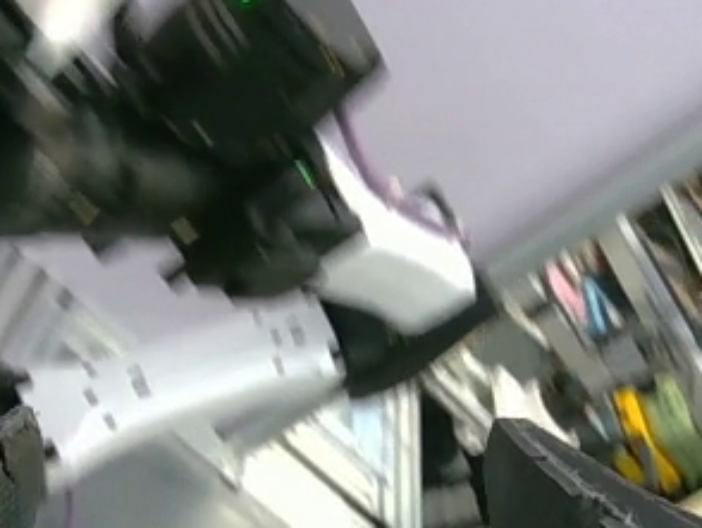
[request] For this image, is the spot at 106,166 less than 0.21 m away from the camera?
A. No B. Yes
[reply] A
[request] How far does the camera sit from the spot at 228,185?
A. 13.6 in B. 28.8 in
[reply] A
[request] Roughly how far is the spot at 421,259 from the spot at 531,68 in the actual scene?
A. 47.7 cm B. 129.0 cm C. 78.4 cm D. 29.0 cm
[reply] D
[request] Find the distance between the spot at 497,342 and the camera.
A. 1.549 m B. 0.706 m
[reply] A
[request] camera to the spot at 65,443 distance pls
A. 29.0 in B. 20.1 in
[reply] B
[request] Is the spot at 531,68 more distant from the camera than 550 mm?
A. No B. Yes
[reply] B
